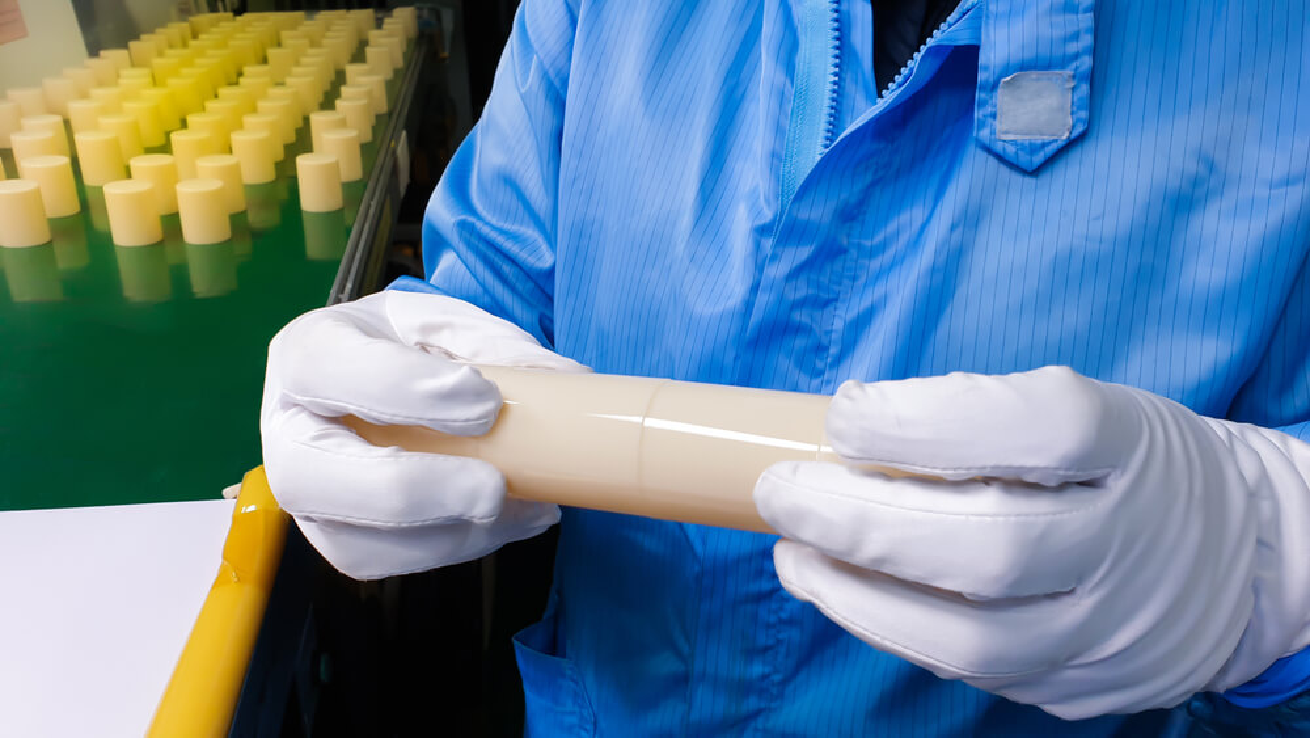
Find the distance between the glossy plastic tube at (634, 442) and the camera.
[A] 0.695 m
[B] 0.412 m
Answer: B
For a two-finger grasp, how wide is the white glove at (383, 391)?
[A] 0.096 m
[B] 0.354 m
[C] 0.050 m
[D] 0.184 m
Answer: A
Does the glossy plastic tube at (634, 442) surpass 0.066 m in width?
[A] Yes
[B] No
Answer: B
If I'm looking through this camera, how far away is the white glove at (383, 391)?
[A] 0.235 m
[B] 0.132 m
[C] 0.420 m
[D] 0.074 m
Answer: C
